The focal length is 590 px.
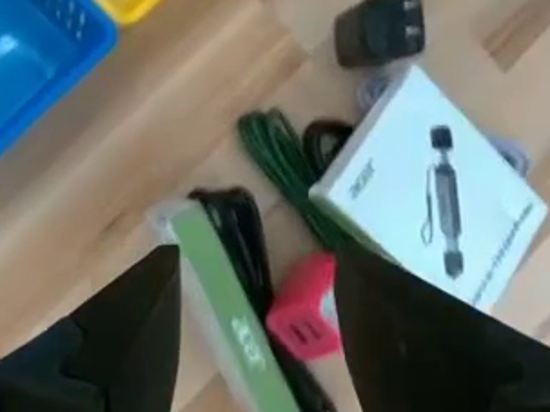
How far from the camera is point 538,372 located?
0.07 m

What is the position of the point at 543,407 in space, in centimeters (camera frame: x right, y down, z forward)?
(2.3, 1.7, 5.5)

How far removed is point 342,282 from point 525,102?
0.996 ft

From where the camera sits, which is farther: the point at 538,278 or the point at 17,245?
the point at 538,278

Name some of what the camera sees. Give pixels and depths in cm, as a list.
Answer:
- pale green strip (240, 345): 23.7 cm

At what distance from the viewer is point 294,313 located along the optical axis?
291 mm

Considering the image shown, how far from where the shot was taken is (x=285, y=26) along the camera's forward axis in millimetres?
322

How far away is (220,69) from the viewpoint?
31.4cm

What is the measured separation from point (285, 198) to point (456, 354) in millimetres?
260

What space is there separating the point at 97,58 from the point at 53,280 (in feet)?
0.41

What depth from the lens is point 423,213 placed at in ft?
0.99

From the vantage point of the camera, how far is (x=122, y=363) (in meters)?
0.06

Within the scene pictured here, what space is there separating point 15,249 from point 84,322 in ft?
0.80

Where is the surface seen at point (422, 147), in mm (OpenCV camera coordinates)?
(72, -29, 301)

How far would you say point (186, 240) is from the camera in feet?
0.75

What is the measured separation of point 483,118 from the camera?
0.36m

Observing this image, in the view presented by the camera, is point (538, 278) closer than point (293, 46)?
No
